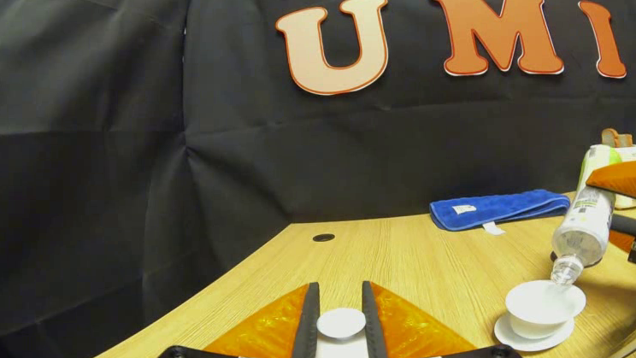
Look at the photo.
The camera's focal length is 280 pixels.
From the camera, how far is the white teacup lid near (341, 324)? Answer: 106 mm.
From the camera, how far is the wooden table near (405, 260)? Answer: 488 mm.
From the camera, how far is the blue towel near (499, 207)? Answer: 575 mm.
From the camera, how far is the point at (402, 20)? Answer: 592 mm.
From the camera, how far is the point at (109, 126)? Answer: 482 mm.
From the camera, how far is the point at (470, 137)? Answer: 625 mm.
